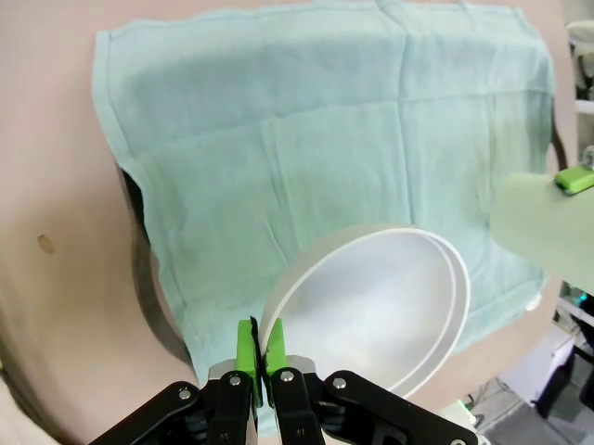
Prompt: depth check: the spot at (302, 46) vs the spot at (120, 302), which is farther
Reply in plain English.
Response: That's the spot at (120, 302).

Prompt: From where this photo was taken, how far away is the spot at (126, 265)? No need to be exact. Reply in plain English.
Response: I'd estimate 222 mm.

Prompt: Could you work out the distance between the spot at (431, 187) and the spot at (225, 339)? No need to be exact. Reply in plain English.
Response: Roughly 204 mm in a straight line.

